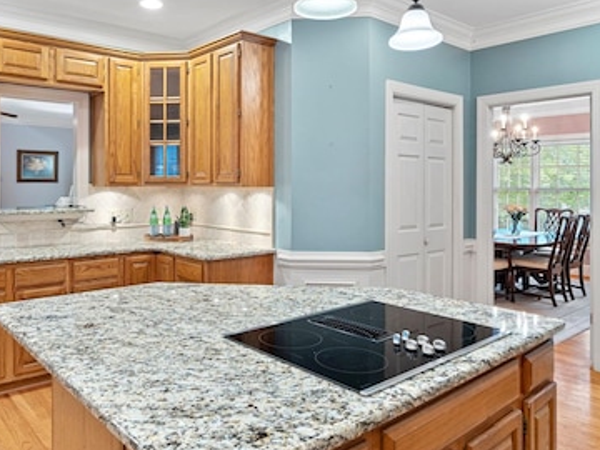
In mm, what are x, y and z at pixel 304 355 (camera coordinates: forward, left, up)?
(1445, -4, -358)

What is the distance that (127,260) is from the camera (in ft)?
12.1

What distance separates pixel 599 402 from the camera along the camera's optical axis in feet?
11.5

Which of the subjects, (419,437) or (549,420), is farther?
(549,420)

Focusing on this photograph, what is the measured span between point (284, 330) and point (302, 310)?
28 centimetres

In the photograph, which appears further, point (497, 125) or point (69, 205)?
point (497, 125)

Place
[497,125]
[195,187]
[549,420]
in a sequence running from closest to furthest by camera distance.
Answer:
[549,420], [195,187], [497,125]

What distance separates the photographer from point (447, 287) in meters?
4.44

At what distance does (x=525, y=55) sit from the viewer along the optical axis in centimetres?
422

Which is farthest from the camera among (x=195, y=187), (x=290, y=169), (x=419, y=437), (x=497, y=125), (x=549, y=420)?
(x=497, y=125)

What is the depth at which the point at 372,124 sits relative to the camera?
3.64 m

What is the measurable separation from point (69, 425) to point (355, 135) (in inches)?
105

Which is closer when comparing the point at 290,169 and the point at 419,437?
the point at 419,437

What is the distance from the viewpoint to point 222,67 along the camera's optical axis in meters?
3.75

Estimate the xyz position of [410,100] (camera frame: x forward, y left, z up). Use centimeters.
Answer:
(401, -86, 100)

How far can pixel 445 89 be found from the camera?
4.28 m

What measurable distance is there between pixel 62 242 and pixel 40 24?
176 centimetres

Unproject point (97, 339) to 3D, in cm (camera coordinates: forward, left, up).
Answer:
(151, 62, -35)

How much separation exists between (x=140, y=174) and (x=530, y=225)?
6.51 meters

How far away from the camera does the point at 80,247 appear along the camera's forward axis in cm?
364

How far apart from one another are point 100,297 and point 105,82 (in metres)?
2.44

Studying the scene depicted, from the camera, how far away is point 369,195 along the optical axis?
3686mm

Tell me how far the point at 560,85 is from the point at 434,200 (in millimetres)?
1292
